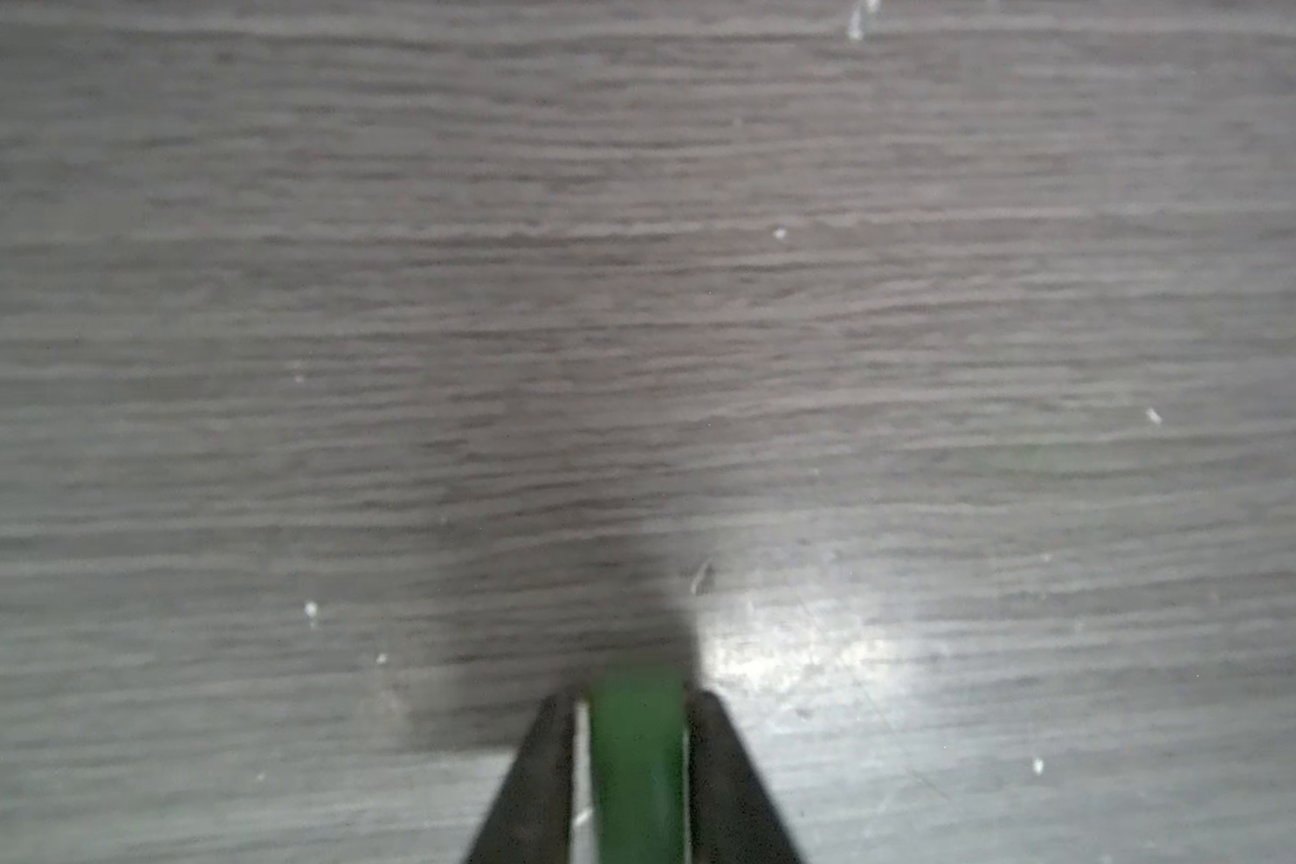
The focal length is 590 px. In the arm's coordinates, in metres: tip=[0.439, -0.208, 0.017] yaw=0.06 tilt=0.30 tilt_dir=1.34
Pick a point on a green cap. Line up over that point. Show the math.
Green cap: pixel (637, 802)
Where the gripper would land: (622, 735)
Error right in the picture ≈ 0.001 m
Error up in the picture ≈ -0.002 m
Picture right, in the arm's axes = (cos(yaw), sin(yaw)) = (cos(0.06), sin(0.06)) = (0.998, 0.060)
Picture up, in the arm's axes = (-sin(yaw), cos(yaw)) = (-0.060, 0.998)
Move = error right × picture right + error up × picture up = 0.001 × (0.998, 0.060) + (-0.002) × (-0.060, 0.998) = (0.001, -0.002) m
Target = tip + move = (0.439, -0.208) + (0.001, -0.002) = (0.440, -0.210) m
Distance to move = √(0.001² + (-0.002)²) = 0.002 m
Already lined up (within 0.02 m)? 0.002 < 0.02, so yes
